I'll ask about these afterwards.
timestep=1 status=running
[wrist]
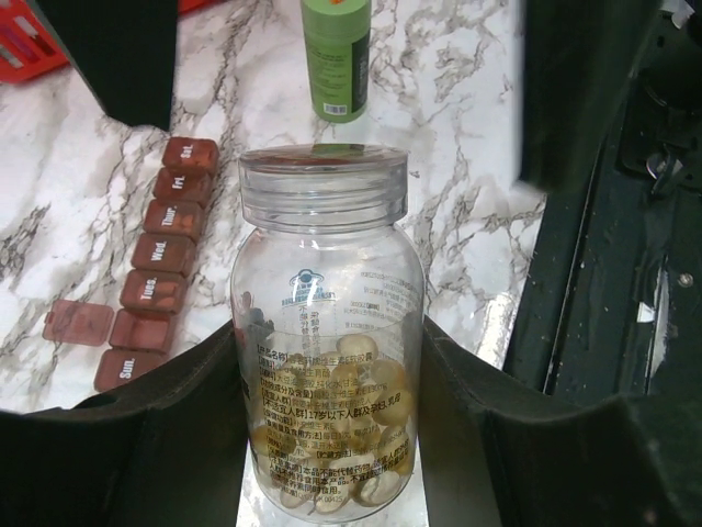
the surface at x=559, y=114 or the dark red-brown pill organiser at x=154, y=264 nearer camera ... The surface at x=559, y=114.
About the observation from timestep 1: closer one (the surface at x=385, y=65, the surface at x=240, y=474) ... The surface at x=240, y=474.
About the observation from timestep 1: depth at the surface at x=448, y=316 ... 0.315 m.
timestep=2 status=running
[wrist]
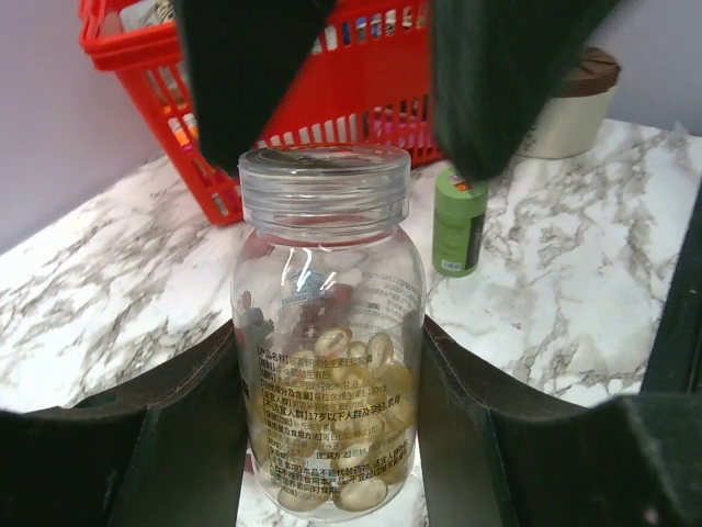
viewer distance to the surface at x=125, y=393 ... 0.080 m.
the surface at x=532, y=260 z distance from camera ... 0.459 m.
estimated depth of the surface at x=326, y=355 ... 0.094 m.
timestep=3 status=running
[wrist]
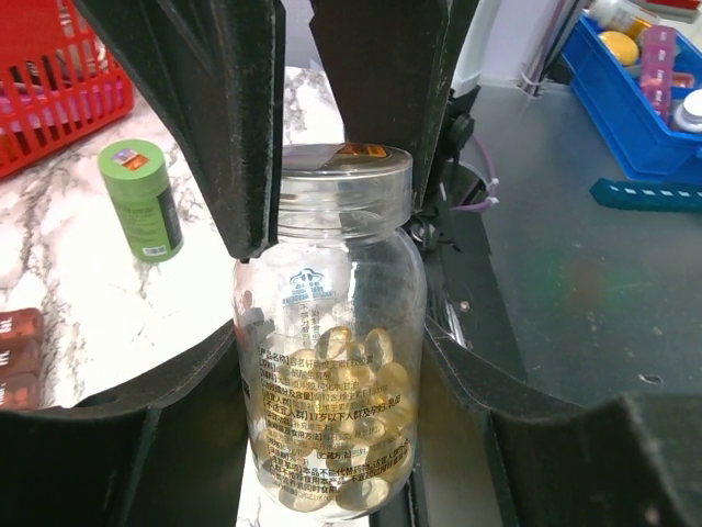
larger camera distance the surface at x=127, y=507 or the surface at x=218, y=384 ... The surface at x=218, y=384.
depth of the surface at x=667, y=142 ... 0.563 m.
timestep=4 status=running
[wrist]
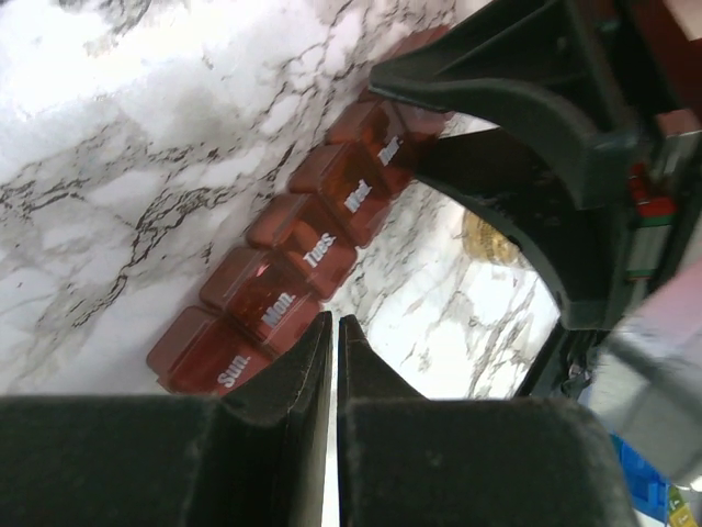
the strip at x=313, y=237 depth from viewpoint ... 0.164 m.
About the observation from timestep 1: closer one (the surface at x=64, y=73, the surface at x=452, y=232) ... The surface at x=452, y=232.
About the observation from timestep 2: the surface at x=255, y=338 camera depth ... 0.099 m.
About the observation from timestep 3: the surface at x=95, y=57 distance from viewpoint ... 0.448 m.
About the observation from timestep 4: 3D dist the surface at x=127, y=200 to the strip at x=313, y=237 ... 0.064 m.
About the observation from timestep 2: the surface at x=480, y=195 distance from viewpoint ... 0.381 m.
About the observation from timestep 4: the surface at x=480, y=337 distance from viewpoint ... 0.331 m.
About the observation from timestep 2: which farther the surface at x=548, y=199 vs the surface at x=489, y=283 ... The surface at x=548, y=199.
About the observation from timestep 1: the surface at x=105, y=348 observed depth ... 0.303 m.
